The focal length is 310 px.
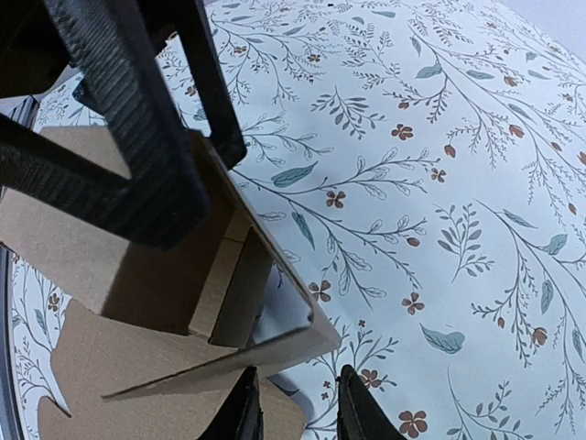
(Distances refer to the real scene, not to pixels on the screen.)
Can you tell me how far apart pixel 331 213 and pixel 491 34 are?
0.319 m

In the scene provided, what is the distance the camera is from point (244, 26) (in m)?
0.344

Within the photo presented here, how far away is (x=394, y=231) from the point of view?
0.188 m

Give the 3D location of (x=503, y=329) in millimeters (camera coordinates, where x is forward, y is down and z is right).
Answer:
(148, 65, 123)

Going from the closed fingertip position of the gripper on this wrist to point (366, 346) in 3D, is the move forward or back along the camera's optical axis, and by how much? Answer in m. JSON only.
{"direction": "forward", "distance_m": 0.065}

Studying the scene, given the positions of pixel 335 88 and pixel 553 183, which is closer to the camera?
pixel 553 183

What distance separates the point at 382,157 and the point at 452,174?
53 millimetres

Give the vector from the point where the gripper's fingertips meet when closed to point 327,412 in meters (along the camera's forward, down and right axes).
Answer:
(0.052, 0.051, 0.016)

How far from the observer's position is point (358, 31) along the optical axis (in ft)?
0.991

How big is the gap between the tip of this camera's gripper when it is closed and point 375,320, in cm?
8.4

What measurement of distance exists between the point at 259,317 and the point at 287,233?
2.19 inches

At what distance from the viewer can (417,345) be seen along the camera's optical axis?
0.506ft

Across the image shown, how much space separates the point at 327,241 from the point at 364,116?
11.1 cm

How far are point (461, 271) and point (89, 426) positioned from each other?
26.5cm

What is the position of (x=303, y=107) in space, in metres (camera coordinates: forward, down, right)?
(0.250, -0.092, 0.007)

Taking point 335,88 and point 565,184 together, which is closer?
point 565,184

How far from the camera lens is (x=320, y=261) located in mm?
186

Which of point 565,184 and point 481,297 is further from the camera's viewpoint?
point 565,184

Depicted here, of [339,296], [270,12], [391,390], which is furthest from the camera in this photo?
[270,12]

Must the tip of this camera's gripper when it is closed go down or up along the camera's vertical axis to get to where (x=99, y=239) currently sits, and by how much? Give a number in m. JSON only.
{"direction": "up", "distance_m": 0.047}

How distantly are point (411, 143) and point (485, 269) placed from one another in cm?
10.6

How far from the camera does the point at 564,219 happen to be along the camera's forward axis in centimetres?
16.9

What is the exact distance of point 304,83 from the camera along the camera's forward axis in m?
0.266

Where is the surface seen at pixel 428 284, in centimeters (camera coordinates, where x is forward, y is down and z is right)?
(16.9, 3.9, 7.8)

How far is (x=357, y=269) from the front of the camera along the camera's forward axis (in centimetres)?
18.1

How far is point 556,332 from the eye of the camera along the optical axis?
0.453ft

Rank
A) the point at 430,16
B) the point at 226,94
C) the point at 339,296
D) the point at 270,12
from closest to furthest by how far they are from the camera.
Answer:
the point at 226,94
the point at 339,296
the point at 430,16
the point at 270,12
